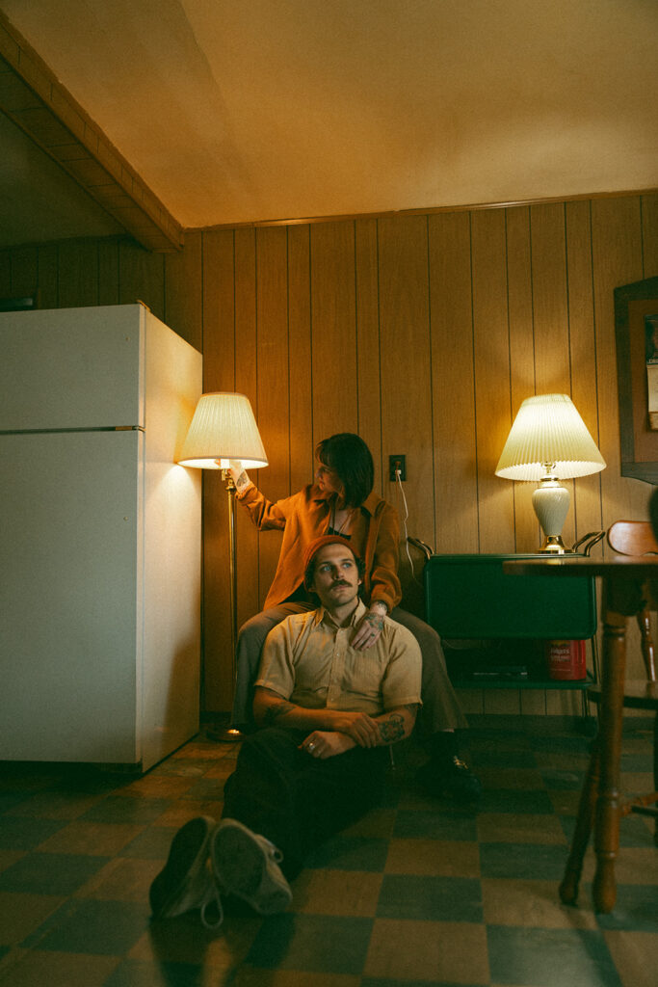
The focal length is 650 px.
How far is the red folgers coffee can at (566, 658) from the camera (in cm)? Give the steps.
Endpoints: (566, 640), (566, 681)
Real span: about 15.9 cm
Apparent span = 681 - 640 = 41 px
Distance = focal length * real span / apparent span = 650 * 15.9 / 41 = 252.1 cm
